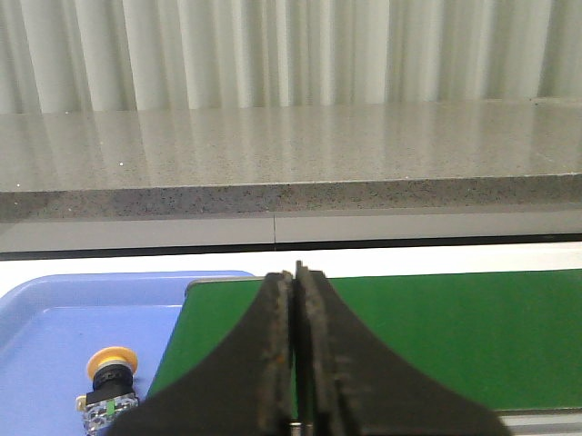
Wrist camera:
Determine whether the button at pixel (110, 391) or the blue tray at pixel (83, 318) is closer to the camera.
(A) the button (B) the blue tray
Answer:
(A)
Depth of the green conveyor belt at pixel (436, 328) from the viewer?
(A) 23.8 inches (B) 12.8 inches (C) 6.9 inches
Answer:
(B)
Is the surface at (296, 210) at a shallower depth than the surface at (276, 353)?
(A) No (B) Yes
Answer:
(A)
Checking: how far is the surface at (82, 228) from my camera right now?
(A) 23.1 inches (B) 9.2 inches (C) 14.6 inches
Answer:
(A)
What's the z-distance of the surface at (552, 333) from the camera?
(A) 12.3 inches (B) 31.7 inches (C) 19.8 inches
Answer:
(A)
